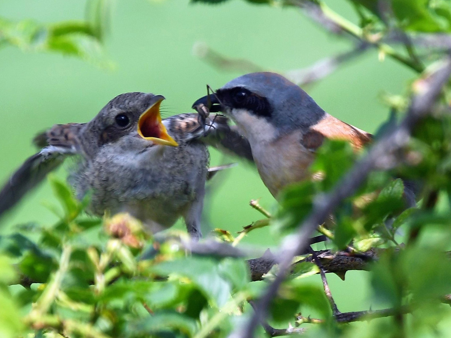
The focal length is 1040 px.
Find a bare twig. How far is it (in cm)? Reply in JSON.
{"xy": [358, 315], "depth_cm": 36.7}
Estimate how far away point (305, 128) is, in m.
0.525
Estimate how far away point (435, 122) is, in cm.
28.3
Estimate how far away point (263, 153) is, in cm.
51.9
